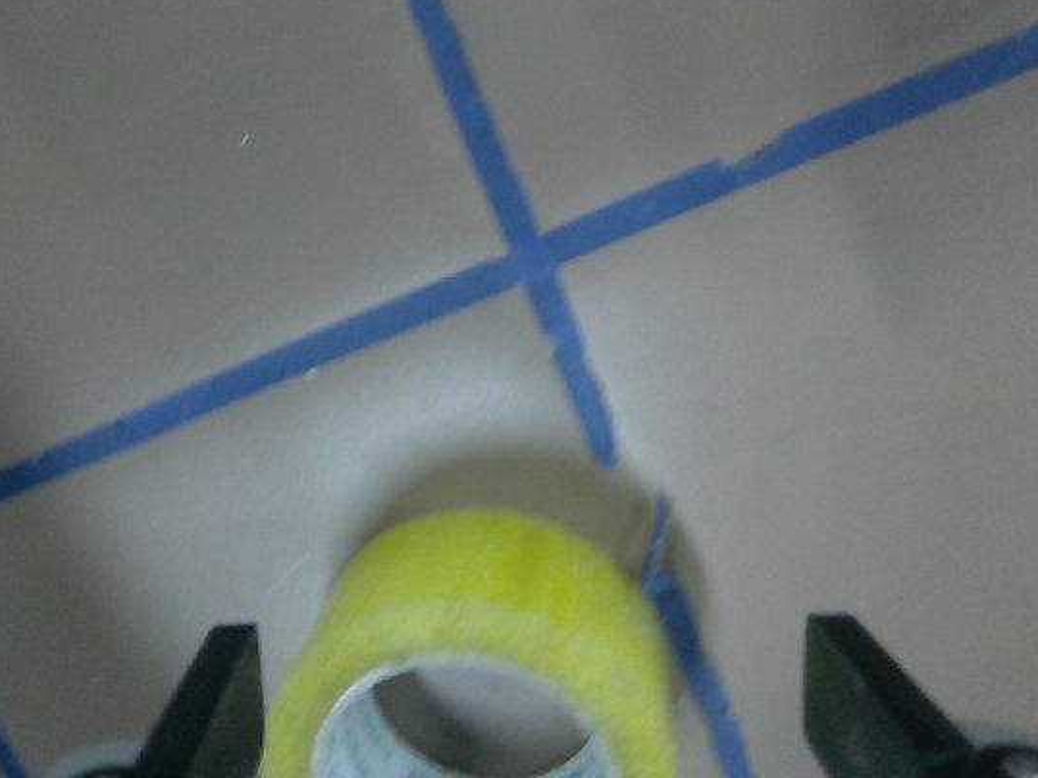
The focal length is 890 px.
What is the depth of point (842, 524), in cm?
24.5
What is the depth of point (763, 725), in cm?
26.5
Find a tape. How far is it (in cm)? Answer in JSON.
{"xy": [484, 644], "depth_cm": 20.9}
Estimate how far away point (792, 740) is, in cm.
26.5
